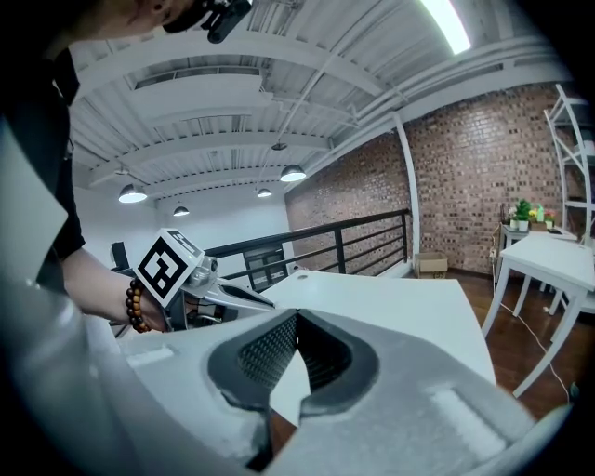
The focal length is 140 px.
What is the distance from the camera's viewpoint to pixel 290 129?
2450mm

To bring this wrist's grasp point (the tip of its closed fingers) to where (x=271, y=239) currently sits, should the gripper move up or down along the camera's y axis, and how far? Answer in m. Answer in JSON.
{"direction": "up", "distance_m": 0.059}

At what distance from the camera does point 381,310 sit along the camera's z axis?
385mm

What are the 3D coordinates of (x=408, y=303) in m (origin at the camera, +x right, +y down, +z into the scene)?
(0.356, 0.207, 0.368)

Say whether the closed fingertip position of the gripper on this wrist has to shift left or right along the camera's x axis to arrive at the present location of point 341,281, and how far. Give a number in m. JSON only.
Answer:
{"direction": "right", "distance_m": 0.206}

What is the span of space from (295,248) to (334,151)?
4.473 metres

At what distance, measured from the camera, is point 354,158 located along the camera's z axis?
2.620 m

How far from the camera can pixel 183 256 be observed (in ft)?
0.415

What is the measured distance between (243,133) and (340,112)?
1.780m

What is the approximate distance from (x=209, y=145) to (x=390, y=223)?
3.553 metres

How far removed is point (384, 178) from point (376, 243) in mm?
1283

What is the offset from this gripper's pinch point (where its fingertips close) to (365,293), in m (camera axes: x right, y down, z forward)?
(0.263, 0.153, 0.389)

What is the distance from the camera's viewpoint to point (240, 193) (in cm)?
508.3

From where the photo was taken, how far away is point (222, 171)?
3522mm

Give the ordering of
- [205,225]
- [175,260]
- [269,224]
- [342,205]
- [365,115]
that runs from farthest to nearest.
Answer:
[269,224], [205,225], [342,205], [365,115], [175,260]

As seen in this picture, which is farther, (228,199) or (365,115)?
(228,199)

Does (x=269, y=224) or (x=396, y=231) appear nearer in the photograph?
(x=396, y=231)

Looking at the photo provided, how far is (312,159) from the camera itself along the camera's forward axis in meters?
3.770

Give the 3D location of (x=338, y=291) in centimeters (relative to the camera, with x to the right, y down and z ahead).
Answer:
(16.3, 21.4, 55.4)

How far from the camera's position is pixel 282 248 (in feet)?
20.446

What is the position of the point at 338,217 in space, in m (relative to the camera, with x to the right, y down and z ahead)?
(1.006, -0.594, 3.503)

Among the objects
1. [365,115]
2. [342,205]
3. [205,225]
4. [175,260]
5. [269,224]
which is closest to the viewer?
[175,260]

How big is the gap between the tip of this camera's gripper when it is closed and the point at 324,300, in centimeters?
45.4

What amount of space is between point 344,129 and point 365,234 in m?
2.431

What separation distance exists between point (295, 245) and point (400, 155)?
5192 millimetres

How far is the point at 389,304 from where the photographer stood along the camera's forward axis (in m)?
0.398

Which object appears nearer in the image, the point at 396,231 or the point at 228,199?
the point at 396,231
